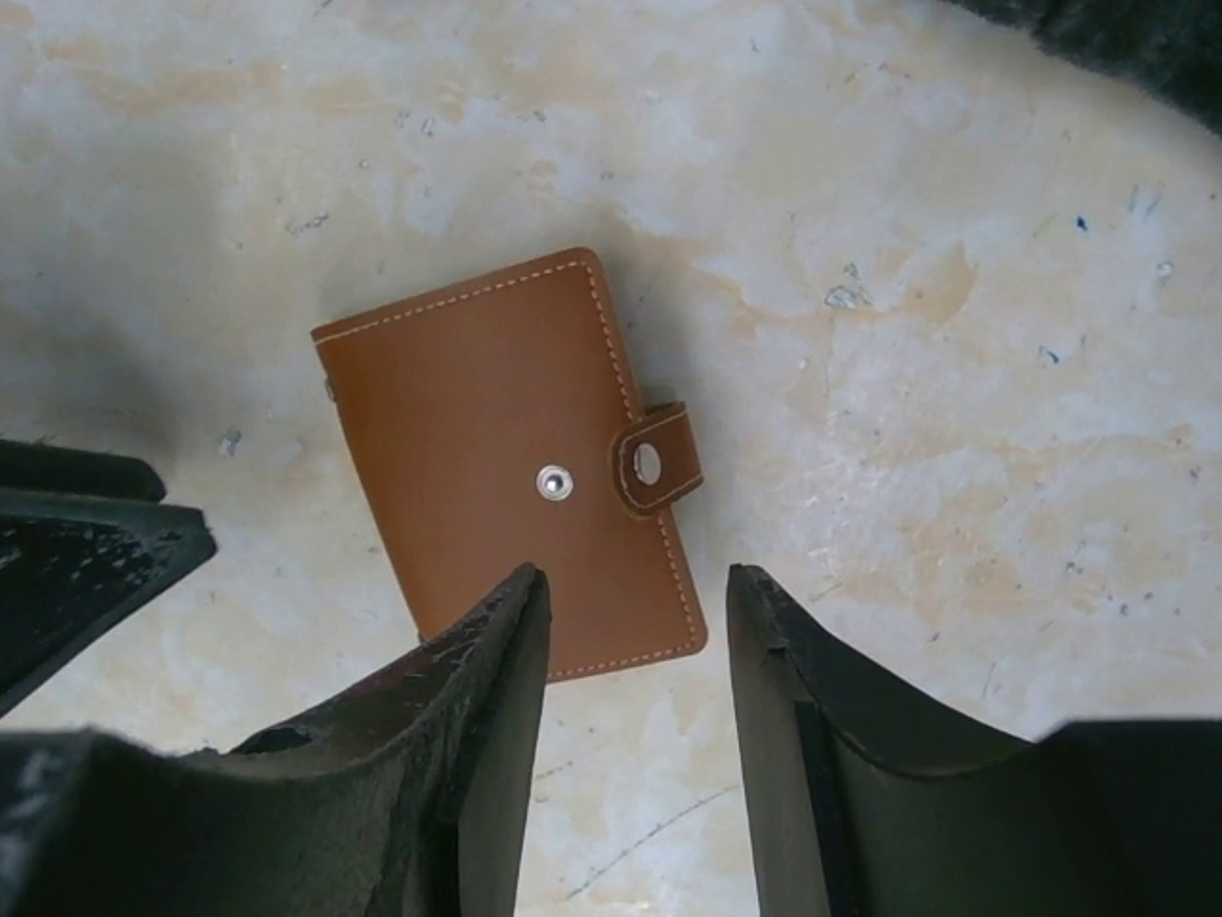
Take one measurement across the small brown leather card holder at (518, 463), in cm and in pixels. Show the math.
Actual size ≈ 10.3 cm
Edges: (469, 281), (595, 673)
Apparent size = √((595 - 469)² + (673 - 281)²) = 412 px
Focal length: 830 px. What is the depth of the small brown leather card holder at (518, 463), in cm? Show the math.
Distance from the camera = focal length · actual size / apparent size = 830 · 10.3 / 412 = 20.8 cm
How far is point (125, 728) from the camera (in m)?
0.249
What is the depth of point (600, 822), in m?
0.255
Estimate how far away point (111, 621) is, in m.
0.170
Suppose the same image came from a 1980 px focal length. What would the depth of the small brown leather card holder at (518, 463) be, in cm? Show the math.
Distance from the camera = focal length · actual size / apparent size = 1980 · 10.3 / 412 = 49.5 cm
